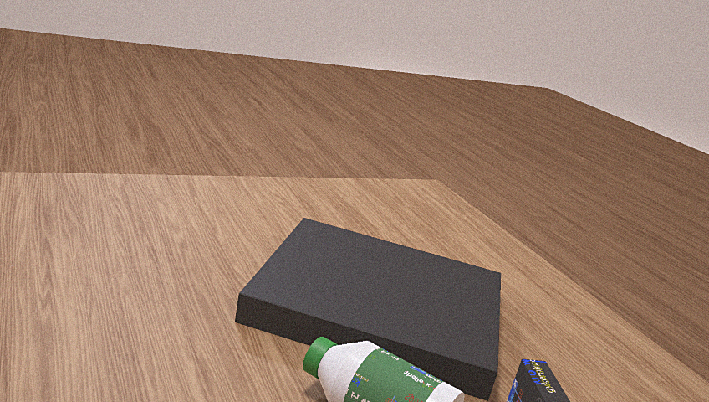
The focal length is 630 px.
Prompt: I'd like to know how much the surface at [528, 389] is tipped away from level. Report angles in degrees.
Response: roughly 90 deg

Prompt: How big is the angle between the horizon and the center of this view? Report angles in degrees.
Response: roughly 22 deg

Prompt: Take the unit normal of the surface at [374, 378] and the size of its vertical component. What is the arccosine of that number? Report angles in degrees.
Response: roughly 37 deg

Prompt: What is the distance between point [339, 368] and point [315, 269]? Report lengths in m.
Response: roughly 0.171 metres

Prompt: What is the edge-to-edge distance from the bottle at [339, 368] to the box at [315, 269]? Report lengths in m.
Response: roughly 0.032 metres

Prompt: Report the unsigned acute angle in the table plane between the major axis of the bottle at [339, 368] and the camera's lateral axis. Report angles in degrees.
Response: roughly 33 deg

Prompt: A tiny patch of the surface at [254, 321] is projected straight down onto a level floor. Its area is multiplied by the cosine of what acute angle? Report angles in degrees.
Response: roughly 90 deg

